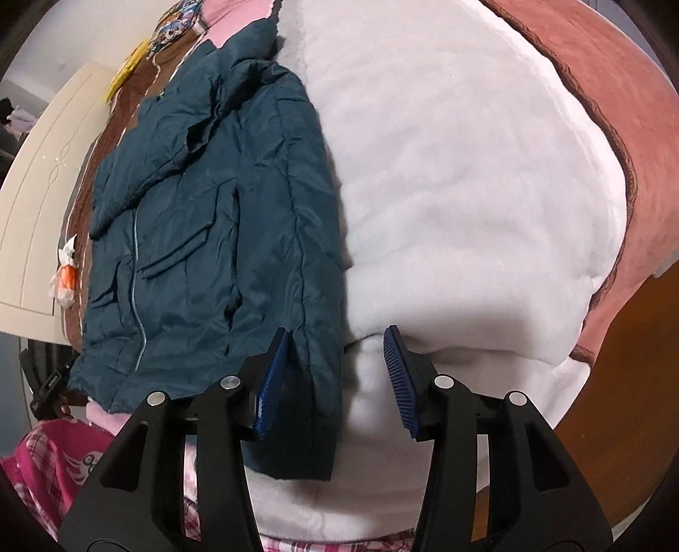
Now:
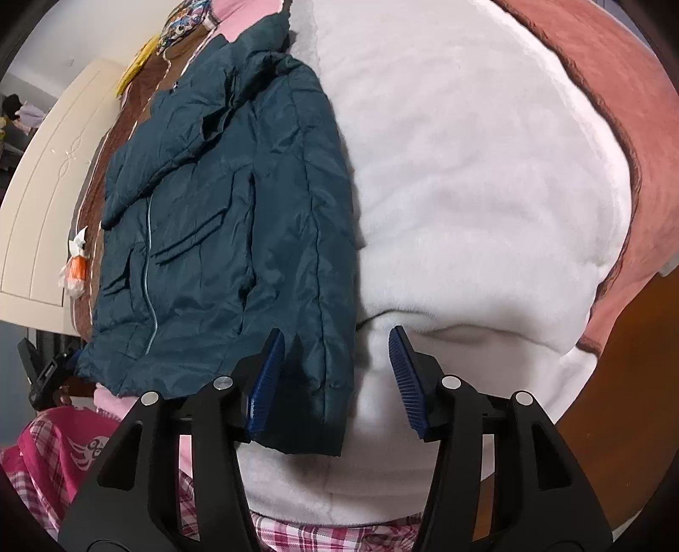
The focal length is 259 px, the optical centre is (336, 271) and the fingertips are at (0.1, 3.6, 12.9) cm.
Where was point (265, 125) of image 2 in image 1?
[249, 137]
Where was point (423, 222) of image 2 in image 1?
[411, 242]
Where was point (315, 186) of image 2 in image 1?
[300, 203]
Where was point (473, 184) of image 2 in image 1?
[464, 201]
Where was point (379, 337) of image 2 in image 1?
[367, 359]
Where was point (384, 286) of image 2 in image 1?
[371, 309]
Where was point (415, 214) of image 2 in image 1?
[404, 233]
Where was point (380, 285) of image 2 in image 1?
[367, 308]
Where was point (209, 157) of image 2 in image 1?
[194, 169]
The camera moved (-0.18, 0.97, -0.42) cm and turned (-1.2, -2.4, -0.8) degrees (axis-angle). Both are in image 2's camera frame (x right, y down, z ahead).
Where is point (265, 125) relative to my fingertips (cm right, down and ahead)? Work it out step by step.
Same point in image 1: (249, 137)
Lens distortion: too large to triangulate
Depth by eye ≈ 23.1 cm
Right of the camera ≈ -7.4 cm
Down from the camera ≈ -15.2 cm
Offset = (right, down, depth) - fingertips = (-7.4, -15.2, 23.1) - (0.1, 3.6, 12.9) = (-7.5, -18.8, 10.2) cm
Between the fingers? no
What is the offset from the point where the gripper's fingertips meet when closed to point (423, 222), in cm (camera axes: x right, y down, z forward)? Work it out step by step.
Same point in image 1: (411, 242)
Lens distortion: too large to triangulate
Depth by eye ≈ 14.4 cm
Right of the camera ≈ 5.1 cm
Down from the camera ≈ -2.9 cm
Offset = (right, down, depth) - fingertips = (5.1, -2.9, 14.4) - (0.1, 3.6, 12.9) = (5.0, -6.5, 1.5) cm
Between the fingers? no
